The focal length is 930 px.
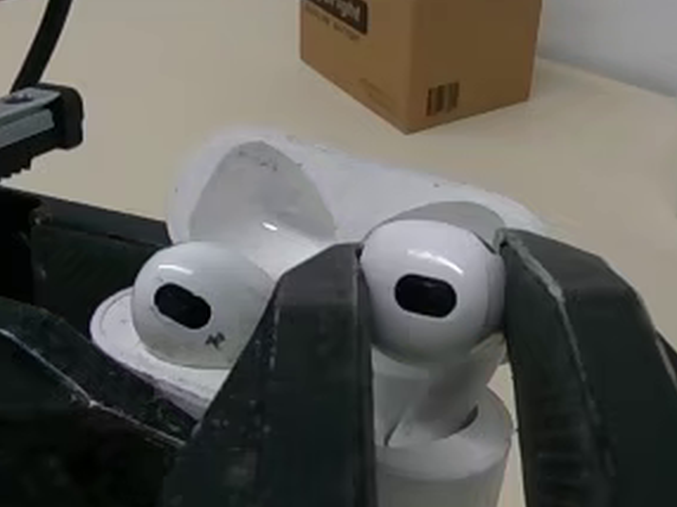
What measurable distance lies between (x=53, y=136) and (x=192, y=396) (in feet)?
0.31

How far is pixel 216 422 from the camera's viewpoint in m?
0.07

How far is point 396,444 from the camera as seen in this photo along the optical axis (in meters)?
0.10

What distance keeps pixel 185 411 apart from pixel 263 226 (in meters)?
0.02

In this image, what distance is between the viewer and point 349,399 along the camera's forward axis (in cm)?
6.8

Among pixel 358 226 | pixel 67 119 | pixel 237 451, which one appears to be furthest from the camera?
pixel 67 119

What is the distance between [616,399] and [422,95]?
502 millimetres

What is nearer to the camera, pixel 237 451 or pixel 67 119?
pixel 237 451

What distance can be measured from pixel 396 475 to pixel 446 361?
0.049 ft

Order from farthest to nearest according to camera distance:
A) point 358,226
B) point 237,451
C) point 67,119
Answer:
point 67,119, point 358,226, point 237,451

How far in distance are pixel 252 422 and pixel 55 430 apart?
0.124 feet

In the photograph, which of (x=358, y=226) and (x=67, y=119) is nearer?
(x=358, y=226)

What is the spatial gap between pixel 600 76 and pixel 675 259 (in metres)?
0.22

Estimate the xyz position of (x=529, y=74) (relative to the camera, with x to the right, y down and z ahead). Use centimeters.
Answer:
(12.4, -11.7, 59.4)

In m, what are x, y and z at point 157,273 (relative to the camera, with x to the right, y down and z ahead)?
(-0.020, 0.002, 0.104)

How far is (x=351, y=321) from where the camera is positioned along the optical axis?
7.7cm

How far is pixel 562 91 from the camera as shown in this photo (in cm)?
61.5

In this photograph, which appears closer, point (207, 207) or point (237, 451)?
point (237, 451)

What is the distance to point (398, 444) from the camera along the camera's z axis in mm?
102

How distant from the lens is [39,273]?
0.15 m

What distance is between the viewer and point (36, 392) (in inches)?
3.87

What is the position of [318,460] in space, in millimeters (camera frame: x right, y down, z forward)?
(-1, 14, 64)

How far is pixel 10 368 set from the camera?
0.10 m
